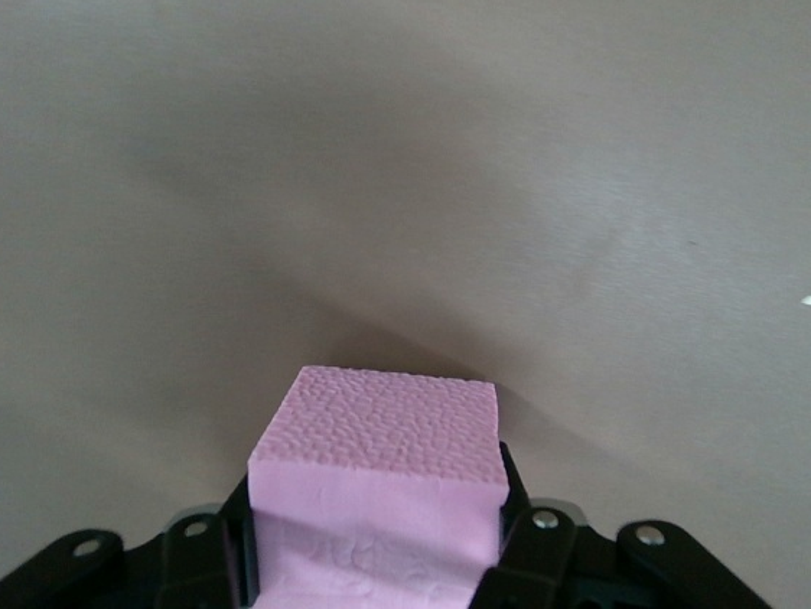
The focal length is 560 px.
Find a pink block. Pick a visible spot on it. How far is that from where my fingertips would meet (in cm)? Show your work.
Where the fingertips would meet: at (385, 468), depth ≈ 16.4 cm
Pink block: at (378, 485), depth ≈ 12.2 cm
Forward = object depth - fingertip depth = 12.2 - 16.4 = -4.2 cm
Right of the fingertips ≈ 0.1 cm
Down from the fingertips ≈ -1.2 cm
Total distance = √(forward² + right² + down²) = √((-4.2)² + 0.1² + (-1.2)²) = 4.4 cm
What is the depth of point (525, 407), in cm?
17.8
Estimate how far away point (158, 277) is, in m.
0.176
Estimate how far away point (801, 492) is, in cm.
17.9
